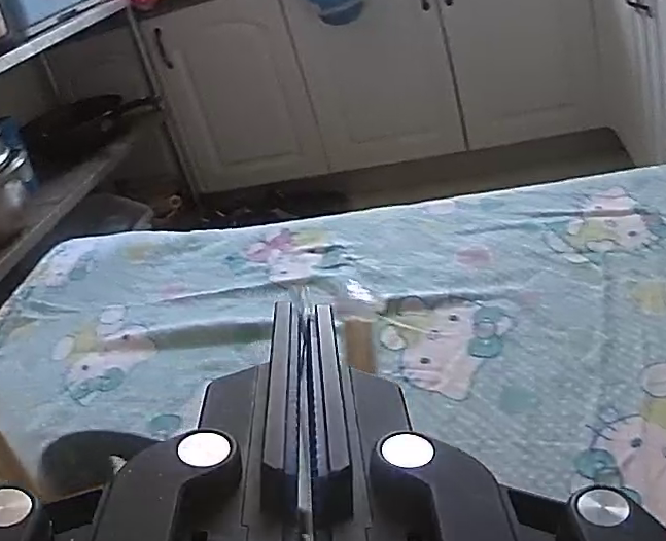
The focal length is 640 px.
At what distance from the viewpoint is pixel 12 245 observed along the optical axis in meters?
1.160

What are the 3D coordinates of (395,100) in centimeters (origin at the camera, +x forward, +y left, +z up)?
(168.9, -17.5, 46.4)

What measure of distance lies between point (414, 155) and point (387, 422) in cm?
174.4

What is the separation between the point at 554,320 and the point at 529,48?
1336 millimetres

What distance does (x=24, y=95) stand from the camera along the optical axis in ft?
5.573

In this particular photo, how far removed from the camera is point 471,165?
1.771m

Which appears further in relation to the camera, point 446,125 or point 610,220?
point 446,125

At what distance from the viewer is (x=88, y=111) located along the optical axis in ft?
5.255

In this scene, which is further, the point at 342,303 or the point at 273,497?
the point at 342,303

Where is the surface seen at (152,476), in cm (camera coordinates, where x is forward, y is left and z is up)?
(7.7, 2.3, -2.7)

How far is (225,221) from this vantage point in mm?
1872

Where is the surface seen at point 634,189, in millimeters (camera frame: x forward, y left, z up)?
(515, -269, 63)

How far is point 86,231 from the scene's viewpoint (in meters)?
1.452

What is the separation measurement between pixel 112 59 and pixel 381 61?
0.795 m

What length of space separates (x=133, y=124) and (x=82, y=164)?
0.763ft

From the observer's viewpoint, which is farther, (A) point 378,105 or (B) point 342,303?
(A) point 378,105

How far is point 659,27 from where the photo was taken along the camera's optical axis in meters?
0.983

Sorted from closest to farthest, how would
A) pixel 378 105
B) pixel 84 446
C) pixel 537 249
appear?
pixel 84 446, pixel 537 249, pixel 378 105

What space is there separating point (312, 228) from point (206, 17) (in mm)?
1252

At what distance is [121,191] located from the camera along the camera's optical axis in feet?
5.629

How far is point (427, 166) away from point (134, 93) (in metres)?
0.900

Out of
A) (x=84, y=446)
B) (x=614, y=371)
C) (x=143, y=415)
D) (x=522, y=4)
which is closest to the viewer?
(x=84, y=446)

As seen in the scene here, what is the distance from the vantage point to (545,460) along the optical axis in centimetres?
32.6
